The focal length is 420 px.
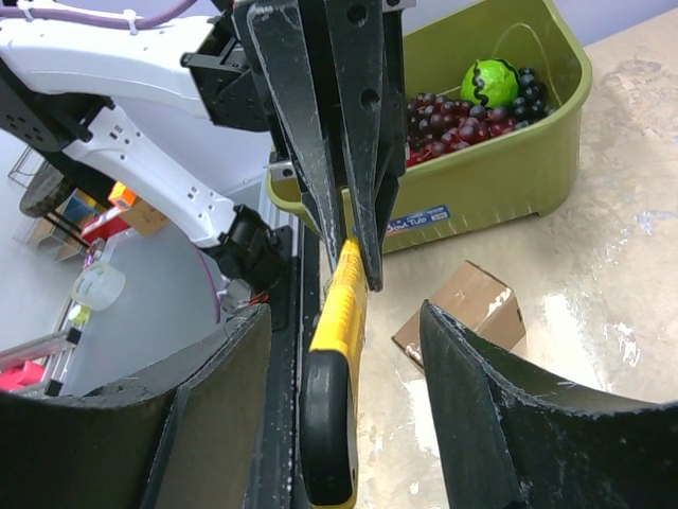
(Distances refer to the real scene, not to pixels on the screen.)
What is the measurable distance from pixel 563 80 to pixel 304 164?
463 mm

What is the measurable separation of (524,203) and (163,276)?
2.182 feet

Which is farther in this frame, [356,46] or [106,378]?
[106,378]

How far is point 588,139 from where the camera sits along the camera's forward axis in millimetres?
558

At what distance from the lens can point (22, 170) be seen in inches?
79.47

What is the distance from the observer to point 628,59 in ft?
1.97

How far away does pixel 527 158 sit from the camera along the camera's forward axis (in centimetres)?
42.6

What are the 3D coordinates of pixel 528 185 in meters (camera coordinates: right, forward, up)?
(0.202, 0.464, 0.085)

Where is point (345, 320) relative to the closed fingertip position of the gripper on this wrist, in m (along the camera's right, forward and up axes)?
(0.001, -0.046, 0.003)

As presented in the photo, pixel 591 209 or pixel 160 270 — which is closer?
pixel 591 209

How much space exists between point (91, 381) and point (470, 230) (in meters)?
0.71

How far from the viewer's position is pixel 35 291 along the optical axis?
1.93 metres

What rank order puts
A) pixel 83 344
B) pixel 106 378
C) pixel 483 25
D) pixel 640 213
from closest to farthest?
pixel 640 213, pixel 483 25, pixel 106 378, pixel 83 344

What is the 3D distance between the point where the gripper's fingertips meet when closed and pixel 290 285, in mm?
506

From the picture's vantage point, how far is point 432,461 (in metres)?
0.43

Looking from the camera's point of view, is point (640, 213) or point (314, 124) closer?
point (314, 124)

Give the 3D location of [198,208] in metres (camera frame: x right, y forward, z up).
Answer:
(-0.189, 0.529, 0.067)

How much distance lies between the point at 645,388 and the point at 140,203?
880 mm

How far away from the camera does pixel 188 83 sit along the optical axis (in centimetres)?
31.1

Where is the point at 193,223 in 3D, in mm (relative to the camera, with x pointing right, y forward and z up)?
(-197, 531, 48)

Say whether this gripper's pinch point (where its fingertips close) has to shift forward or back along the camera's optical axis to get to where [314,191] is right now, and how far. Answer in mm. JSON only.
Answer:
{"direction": "forward", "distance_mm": 27}

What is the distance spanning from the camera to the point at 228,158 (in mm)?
845

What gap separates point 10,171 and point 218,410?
8.187 ft

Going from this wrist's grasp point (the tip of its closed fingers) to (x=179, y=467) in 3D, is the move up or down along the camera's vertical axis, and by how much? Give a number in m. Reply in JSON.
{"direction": "down", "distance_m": 0.017}

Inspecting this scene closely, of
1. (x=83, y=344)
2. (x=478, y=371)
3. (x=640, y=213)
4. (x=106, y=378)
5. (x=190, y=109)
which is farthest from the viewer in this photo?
(x=83, y=344)

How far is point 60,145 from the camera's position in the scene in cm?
42.0

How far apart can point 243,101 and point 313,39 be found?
14.9 centimetres
